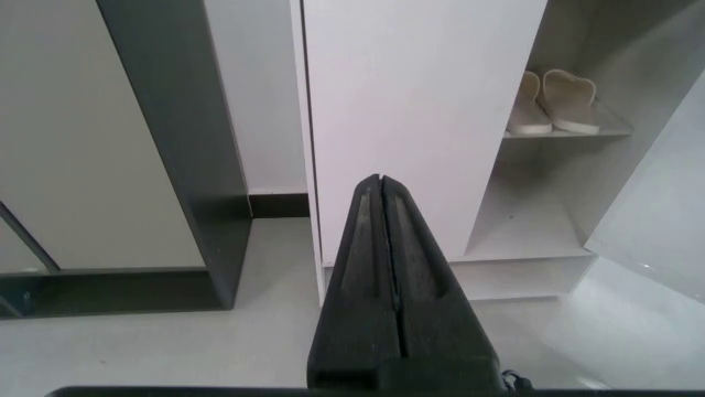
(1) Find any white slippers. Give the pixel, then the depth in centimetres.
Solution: (x=556, y=99), 56 cm
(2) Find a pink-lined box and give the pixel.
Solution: no pink-lined box in view
